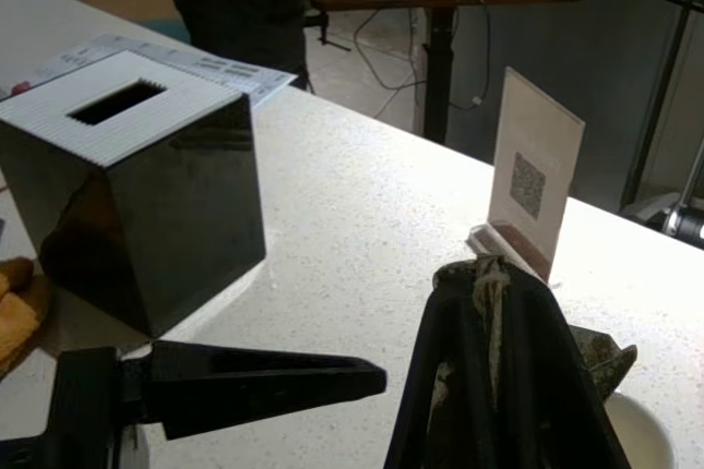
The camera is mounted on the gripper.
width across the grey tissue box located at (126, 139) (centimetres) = 18.9
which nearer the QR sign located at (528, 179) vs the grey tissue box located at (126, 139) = grey tissue box
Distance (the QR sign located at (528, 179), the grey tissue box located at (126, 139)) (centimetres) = 31.2
